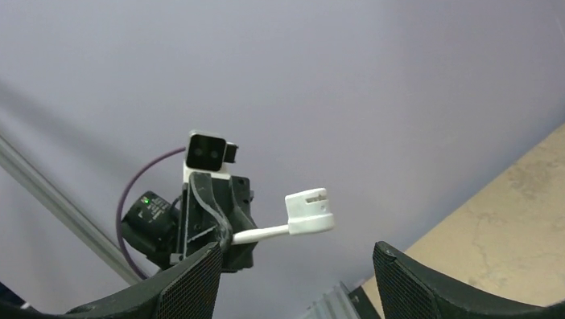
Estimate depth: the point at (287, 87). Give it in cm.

Close to 69.4 cm.

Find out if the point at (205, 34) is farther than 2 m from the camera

no

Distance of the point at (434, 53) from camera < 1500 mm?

yes

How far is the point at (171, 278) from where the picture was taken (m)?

About 0.098 m from the camera.

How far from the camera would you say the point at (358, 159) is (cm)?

Close to 74.2 cm.

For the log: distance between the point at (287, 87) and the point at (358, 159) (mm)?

That's roughly 214 mm.

